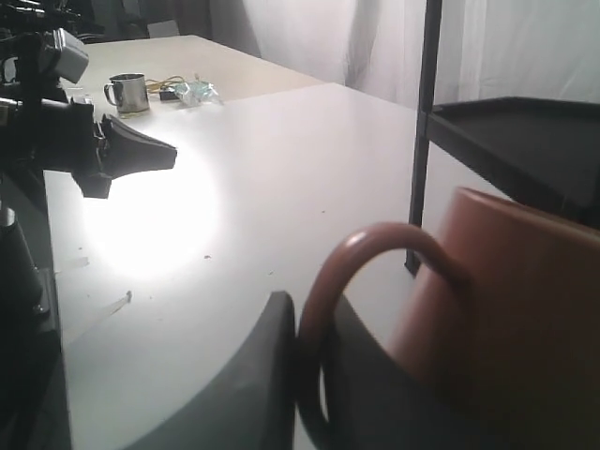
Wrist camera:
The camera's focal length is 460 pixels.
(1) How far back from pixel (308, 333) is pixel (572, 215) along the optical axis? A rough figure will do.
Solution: 7 inches
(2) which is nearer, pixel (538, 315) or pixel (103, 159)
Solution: Pixel (538, 315)
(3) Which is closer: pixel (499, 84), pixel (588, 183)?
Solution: Pixel (588, 183)
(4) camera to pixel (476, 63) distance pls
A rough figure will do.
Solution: 44 inches
